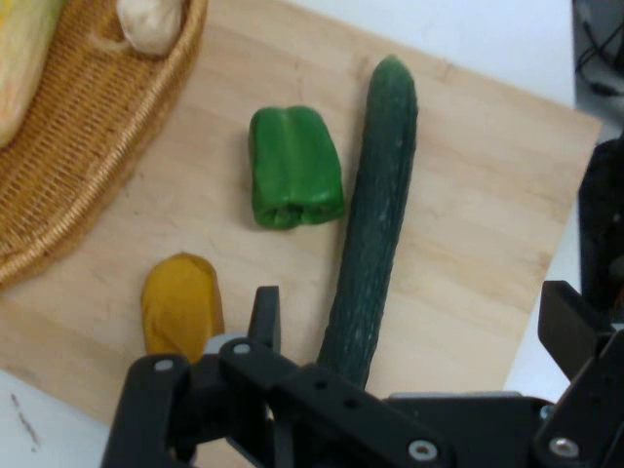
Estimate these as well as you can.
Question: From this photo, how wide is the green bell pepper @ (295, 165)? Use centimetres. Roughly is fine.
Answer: ~6 centimetres.

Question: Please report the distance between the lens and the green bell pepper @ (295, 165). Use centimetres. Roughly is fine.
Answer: ~39 centimetres.

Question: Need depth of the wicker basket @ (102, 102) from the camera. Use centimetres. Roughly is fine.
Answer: ~47 centimetres.

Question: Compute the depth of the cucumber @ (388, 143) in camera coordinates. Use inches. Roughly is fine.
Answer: ~16 inches.

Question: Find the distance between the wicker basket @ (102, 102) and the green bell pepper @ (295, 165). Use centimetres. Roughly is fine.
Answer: ~18 centimetres.

